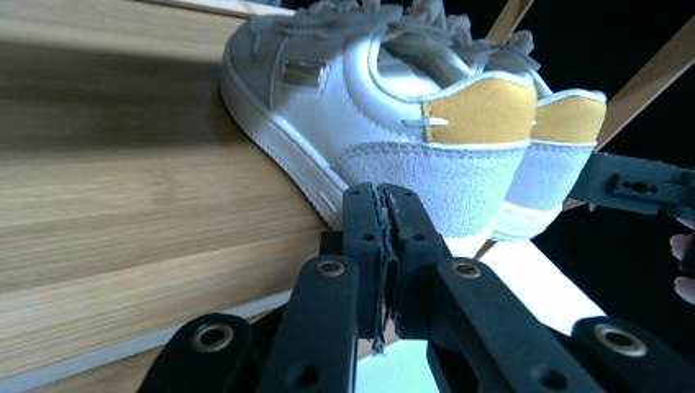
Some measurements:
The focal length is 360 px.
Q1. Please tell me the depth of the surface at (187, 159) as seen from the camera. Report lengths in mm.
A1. approx. 140 mm

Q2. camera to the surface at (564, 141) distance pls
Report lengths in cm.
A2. approx. 15 cm

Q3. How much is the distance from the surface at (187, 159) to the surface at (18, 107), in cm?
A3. approx. 6 cm

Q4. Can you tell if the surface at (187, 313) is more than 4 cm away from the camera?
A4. yes

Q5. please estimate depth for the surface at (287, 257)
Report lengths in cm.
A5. approx. 12 cm

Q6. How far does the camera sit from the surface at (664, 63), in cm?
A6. approx. 25 cm

